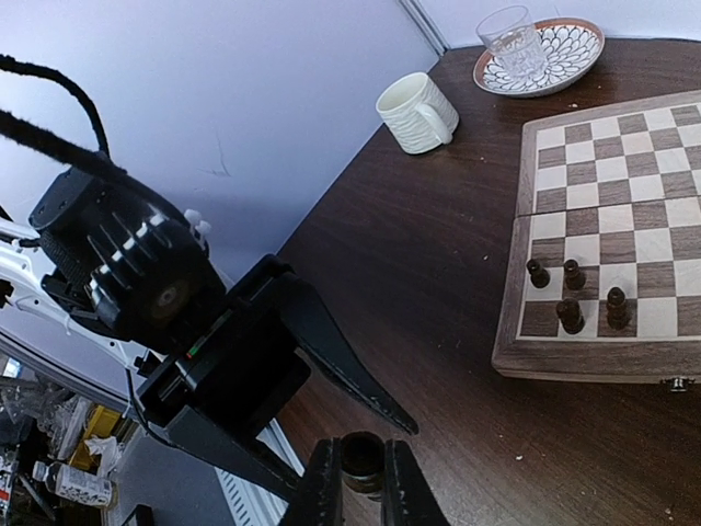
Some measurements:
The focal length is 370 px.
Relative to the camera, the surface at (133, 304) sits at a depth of 89 mm.
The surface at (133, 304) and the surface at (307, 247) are 499 mm apart.
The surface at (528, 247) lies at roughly 300 mm from the camera.
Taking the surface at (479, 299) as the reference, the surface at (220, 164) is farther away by 268 mm.
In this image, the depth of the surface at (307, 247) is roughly 587 mm.
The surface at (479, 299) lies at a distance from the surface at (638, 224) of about 161 mm.
